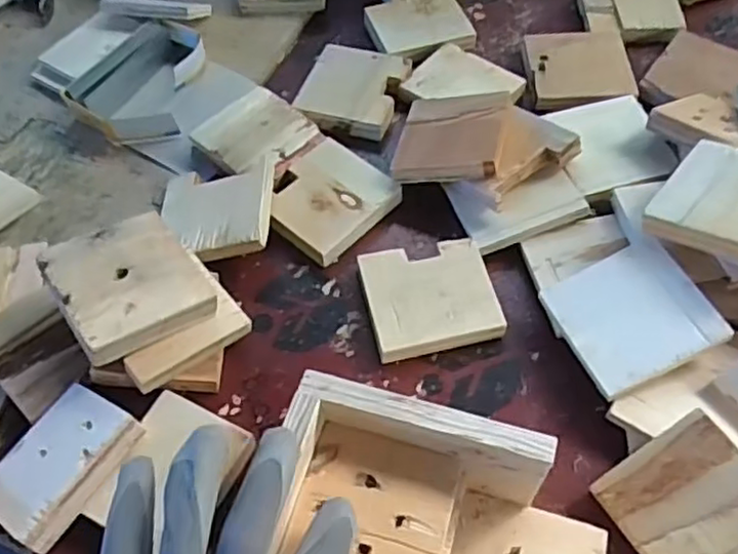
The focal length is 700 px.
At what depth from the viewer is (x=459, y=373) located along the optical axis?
0.49 meters

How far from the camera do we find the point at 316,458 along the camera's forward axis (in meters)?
0.40

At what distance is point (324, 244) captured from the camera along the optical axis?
536mm

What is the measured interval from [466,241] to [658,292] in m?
0.14

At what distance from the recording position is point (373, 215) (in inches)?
21.69

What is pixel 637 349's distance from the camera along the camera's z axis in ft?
1.50

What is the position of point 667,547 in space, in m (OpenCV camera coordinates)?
(0.172, 0.155, 0.401)

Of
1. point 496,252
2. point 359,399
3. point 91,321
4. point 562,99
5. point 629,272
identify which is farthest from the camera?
point 562,99

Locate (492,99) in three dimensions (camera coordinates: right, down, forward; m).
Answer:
(0.102, -0.147, 0.575)

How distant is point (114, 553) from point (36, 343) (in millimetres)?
230

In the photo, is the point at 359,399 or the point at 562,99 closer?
the point at 359,399

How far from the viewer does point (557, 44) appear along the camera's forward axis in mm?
645

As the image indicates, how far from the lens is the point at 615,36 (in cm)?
64.8

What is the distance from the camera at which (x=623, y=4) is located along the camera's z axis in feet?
2.20

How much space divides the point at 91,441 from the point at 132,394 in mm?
46

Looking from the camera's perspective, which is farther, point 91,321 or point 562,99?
point 562,99

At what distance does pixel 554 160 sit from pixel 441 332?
0.17 meters

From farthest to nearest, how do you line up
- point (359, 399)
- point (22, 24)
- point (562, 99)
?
point (22, 24), point (562, 99), point (359, 399)

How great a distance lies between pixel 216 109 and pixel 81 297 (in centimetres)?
23.7

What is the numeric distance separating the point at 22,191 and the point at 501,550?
46.8cm

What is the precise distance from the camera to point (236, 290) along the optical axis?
20.99 inches

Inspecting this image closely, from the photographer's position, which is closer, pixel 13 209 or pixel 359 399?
pixel 359 399

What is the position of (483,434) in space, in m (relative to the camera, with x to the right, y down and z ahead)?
(0.061, 0.084, 0.373)
